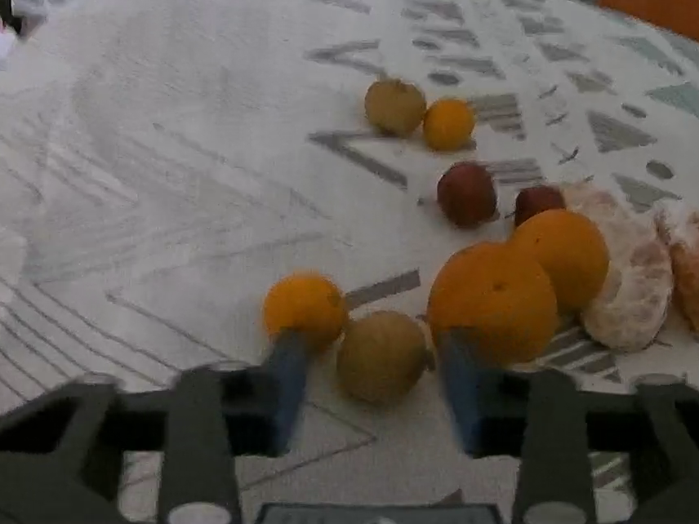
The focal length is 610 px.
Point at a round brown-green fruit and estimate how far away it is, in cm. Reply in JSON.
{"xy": [382, 361], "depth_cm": 16.3}
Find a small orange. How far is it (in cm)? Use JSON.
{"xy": [491, 291], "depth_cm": 17.8}
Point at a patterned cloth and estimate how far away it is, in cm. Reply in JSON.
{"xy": [178, 148], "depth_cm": 23.6}
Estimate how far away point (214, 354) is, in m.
0.17
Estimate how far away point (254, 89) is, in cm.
28.1
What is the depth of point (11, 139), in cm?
21.6
